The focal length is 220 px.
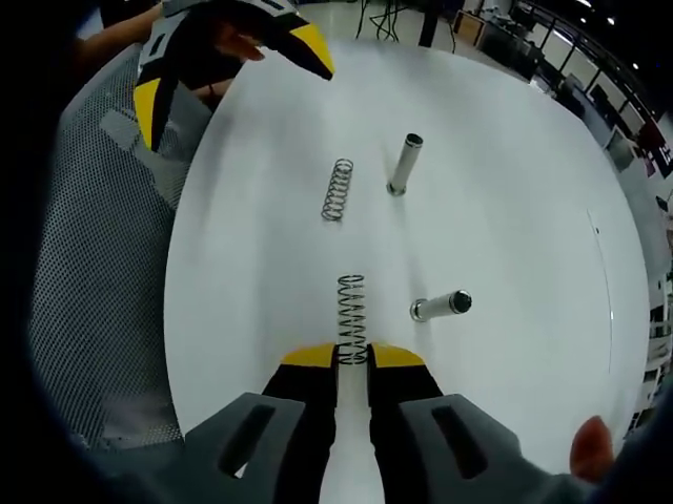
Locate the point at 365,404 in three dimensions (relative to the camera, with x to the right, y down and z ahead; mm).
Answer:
(13, 103, 122)

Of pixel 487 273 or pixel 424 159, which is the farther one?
pixel 424 159

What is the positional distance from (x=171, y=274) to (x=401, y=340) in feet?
0.62

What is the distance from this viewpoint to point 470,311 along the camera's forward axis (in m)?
0.15

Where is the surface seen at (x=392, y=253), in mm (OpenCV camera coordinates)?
(34, 3, 159)

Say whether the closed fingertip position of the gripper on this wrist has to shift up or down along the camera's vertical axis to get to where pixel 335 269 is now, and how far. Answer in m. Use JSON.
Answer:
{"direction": "up", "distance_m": 0.048}

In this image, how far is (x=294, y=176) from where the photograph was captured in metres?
0.18

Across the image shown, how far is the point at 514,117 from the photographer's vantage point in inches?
10.04

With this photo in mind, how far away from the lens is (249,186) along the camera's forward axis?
0.577ft

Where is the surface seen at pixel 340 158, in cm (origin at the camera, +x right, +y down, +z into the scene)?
(-0.5, -8.2, 18.8)

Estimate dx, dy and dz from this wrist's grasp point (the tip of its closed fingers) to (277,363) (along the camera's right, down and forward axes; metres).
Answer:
(-0.049, 0.014, 0.005)

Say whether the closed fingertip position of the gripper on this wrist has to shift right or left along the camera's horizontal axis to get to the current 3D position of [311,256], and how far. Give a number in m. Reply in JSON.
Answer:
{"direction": "left", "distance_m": 0.028}

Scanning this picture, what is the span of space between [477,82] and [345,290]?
467 millimetres

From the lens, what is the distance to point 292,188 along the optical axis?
0.17 meters

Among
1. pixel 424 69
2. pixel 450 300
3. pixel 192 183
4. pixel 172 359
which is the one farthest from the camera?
pixel 424 69

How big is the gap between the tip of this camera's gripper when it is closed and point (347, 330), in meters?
0.02

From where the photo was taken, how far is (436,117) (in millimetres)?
222

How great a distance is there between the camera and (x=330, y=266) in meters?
0.15

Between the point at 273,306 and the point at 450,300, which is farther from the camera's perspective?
the point at 273,306

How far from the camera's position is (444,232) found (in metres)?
0.17

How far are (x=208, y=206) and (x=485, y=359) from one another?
0.861ft

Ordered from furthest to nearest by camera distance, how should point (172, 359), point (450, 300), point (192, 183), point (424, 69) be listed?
point (424, 69), point (192, 183), point (172, 359), point (450, 300)

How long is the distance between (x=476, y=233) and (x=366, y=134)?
0.14m

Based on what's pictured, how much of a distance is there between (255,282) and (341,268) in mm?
62

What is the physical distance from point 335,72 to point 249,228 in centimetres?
26.6

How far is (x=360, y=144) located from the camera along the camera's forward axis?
19.5 cm

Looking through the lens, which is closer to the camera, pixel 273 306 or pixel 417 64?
pixel 273 306
